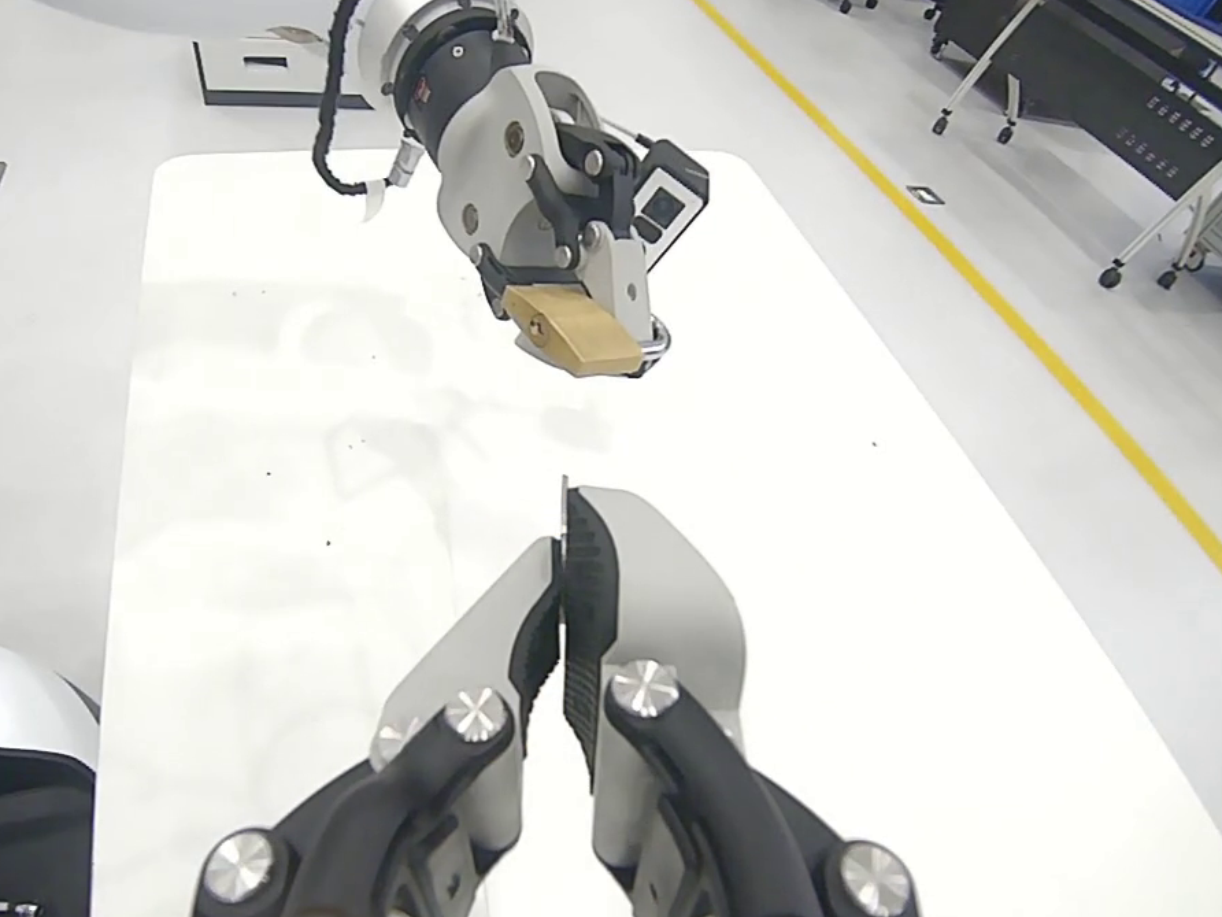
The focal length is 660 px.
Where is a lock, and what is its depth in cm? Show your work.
Pixel: (573, 331)
Edges: (508, 289), (630, 373)
Size in pixels = sqrt((630 - 508)**2 + (373 - 289)**2) = 148 px
Actual size ~ 5.4 cm
Depth = focal length * actual size / size in pixels = 660 * 5.4 / 148 = 24.1 cm
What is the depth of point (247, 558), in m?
0.381
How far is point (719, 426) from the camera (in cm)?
48.2
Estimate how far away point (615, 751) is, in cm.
8.7
